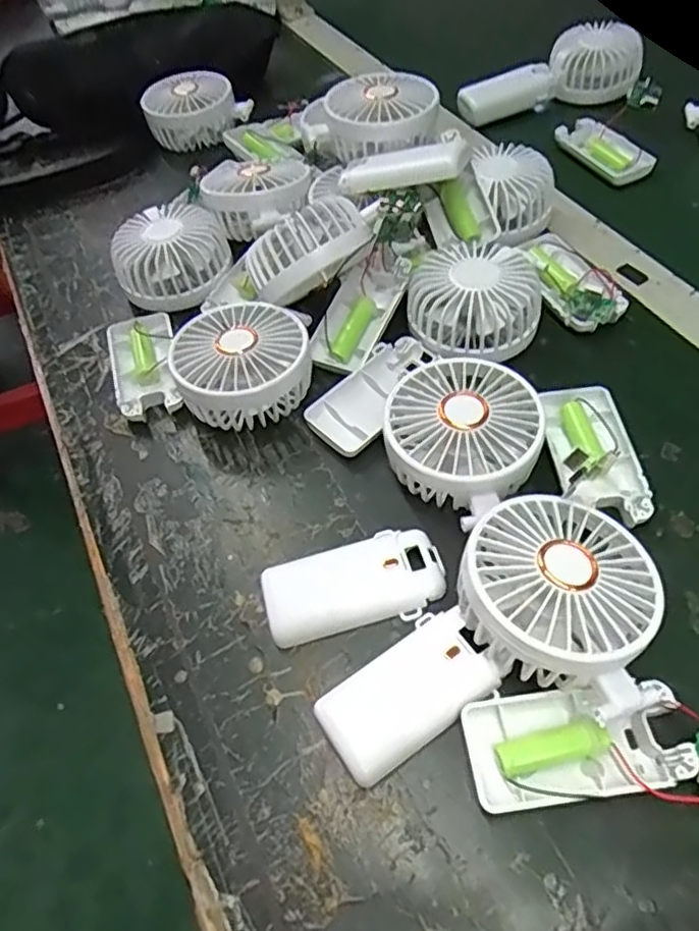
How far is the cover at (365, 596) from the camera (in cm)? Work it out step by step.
Endpoints: (266, 614), (441, 558)
Actual size: about 9.6 cm
Size in the image = sqrt((441 - 266)^2 + (614 - 558)^2) = 184 px
Focal length: about 650 px
Depth = focal length * actual size / size in the image = 650 * 9.6 / 184 = 33.9 cm
